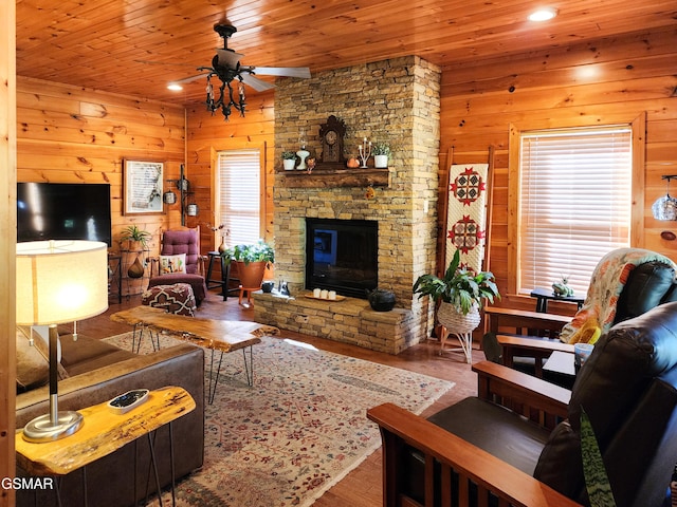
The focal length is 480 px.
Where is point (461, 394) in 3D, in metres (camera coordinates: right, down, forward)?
(0.92, 1.06, 3.62)

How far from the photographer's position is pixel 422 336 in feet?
16.4

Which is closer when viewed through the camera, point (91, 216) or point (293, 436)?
point (293, 436)

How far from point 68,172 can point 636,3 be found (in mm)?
6358

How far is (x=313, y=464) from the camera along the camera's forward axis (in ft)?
8.61

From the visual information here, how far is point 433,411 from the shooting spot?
3.31 meters

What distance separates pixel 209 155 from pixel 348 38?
382 cm

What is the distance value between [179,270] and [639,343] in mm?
6072

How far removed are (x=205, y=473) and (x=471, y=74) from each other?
13.9ft

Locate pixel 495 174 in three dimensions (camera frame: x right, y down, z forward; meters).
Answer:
(1.55, -0.78, 4.77)

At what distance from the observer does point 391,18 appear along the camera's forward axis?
3.63 meters

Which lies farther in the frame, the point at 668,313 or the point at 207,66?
the point at 207,66

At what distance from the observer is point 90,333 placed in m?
5.10

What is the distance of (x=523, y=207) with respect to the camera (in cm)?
468

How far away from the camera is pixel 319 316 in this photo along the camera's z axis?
5082 mm

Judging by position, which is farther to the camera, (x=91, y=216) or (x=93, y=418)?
(x=91, y=216)

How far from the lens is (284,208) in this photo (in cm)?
569

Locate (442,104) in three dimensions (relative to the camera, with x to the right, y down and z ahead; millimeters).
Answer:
(1075, -1545, 5004)

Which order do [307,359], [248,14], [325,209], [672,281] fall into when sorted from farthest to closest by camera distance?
[325,209] > [307,359] > [248,14] > [672,281]

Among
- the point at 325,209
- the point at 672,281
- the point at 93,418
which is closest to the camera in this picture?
the point at 93,418

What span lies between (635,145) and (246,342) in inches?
138

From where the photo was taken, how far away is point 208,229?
294 inches

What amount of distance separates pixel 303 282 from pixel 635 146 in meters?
3.53
